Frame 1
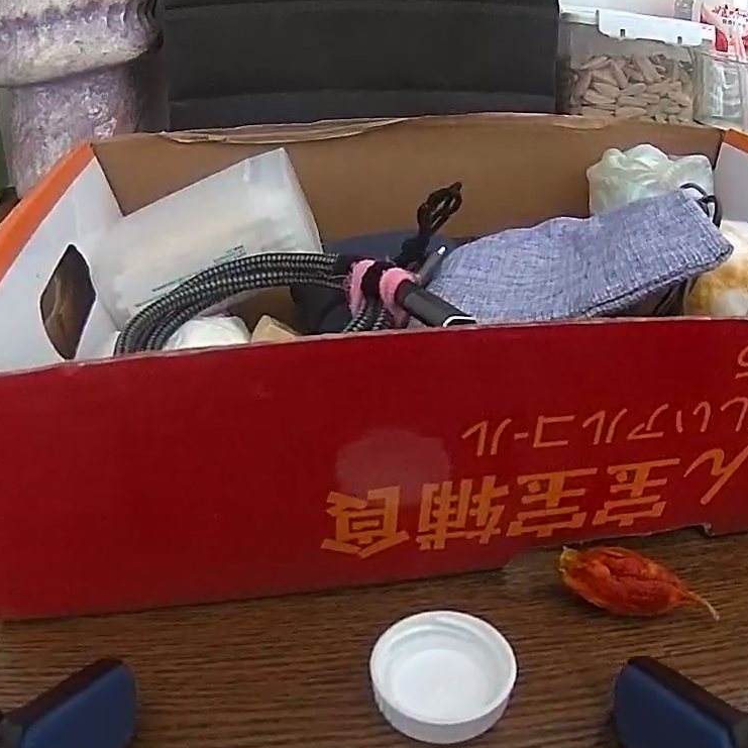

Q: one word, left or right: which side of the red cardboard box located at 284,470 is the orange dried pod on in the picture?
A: right
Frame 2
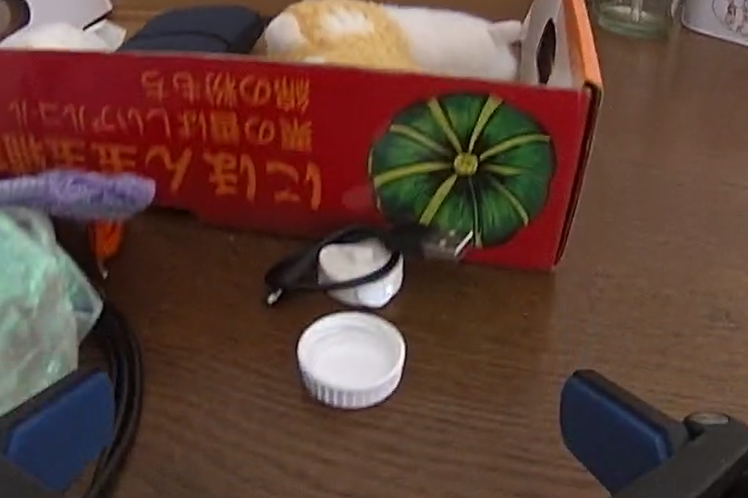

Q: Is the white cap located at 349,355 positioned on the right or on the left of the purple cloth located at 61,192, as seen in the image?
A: right
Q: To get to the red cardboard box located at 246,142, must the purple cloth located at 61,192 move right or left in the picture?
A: right
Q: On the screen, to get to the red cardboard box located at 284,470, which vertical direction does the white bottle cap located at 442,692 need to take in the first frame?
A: up
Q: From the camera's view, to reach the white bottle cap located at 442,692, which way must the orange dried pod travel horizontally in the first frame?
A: left
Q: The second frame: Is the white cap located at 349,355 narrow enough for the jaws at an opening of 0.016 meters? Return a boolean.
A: false
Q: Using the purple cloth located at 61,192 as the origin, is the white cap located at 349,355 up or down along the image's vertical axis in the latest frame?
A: down
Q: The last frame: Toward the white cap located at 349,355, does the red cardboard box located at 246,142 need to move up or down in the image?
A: down
